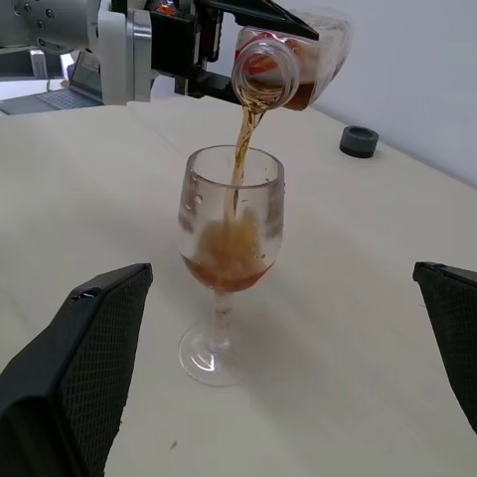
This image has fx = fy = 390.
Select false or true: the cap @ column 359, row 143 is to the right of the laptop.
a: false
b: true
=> b
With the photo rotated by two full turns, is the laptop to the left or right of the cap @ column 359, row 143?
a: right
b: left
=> b
